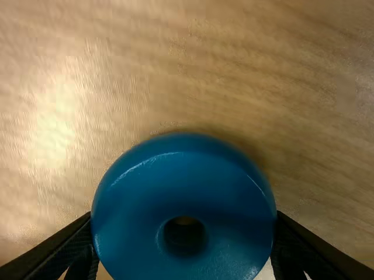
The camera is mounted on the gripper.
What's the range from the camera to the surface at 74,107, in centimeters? It's roughly 8.6 cm from the lens.
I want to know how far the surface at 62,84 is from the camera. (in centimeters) Estimated at 8.4 cm.
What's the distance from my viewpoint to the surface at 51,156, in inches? Roughly 3.6 in from the viewpoint.
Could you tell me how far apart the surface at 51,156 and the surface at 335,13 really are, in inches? It comes to 4.6 in.
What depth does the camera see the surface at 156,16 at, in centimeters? Somewhere near 7.8 cm.
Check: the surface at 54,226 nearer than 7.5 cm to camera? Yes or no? no
